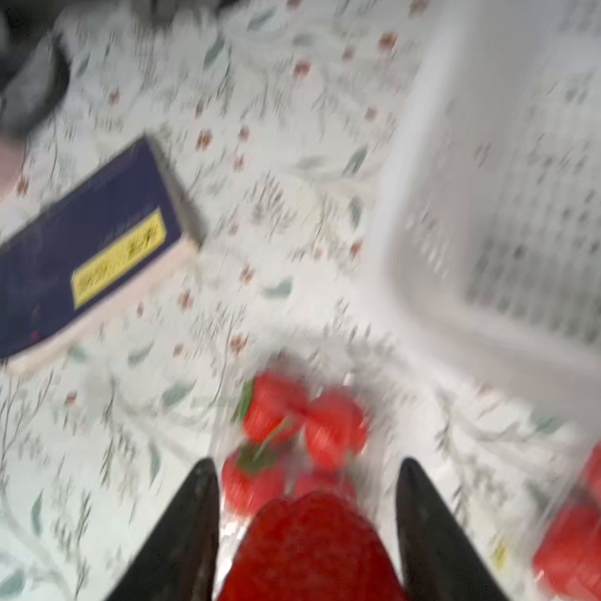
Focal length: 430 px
Find the true width of the strawberry located at (337, 431).
a: 3.6 centimetres
b: 7.6 centimetres
a
Could you check which is nearer to the camera, the book or the strawberry located at (337, 431)?
a: the book
b: the strawberry
b
